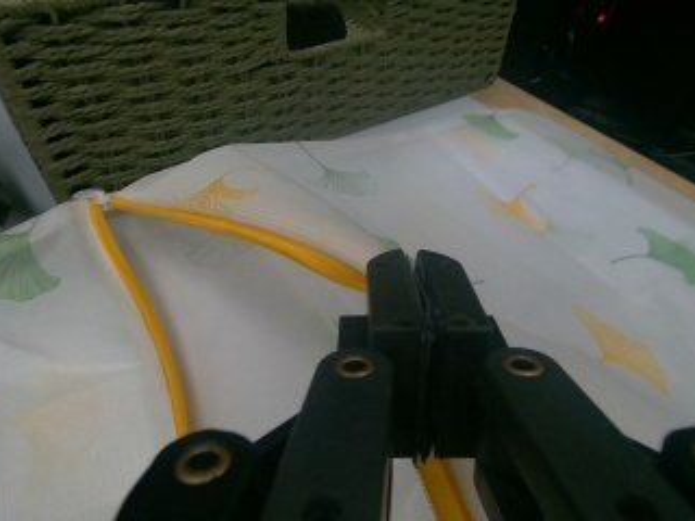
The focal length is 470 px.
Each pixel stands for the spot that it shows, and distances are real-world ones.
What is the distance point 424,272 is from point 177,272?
19.1 centimetres

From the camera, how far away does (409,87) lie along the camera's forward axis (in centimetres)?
37.8

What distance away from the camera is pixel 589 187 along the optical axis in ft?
1.140

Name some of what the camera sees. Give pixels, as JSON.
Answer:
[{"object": "orange zipper", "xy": [239, 231]}]

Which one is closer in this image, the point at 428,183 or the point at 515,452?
the point at 515,452

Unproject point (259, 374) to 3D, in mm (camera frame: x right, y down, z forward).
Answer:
(-41, 53, 222)

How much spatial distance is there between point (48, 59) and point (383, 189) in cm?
19.9

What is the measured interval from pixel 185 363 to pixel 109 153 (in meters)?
0.129

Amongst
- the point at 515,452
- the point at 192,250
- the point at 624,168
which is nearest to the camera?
the point at 515,452

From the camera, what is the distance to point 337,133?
362 millimetres

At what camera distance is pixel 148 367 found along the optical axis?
0.721 ft

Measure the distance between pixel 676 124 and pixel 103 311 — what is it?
5.442 ft

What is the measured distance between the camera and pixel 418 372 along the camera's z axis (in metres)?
0.081

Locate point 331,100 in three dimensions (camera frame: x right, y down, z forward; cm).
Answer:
(-1.1, -11.5, 33.9)

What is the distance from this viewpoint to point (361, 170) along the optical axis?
341 mm

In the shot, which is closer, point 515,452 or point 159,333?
point 515,452

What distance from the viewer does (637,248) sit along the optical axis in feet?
1.005

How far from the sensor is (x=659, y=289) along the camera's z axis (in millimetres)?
281
